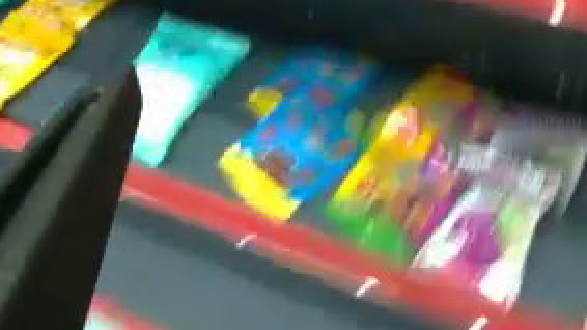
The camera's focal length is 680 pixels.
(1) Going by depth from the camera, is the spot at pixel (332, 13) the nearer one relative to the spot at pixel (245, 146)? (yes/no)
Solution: No
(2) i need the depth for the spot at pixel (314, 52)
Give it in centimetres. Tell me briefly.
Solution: 84.5 cm or so.
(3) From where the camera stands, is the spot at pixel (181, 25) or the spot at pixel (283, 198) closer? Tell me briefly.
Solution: Should be the spot at pixel (283, 198).
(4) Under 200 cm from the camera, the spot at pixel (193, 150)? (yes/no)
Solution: Yes
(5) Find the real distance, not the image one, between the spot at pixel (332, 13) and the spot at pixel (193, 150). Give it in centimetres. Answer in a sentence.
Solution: My estimate is 25.2 cm.
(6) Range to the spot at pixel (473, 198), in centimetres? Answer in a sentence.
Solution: It's roughly 68.8 cm from the lens.
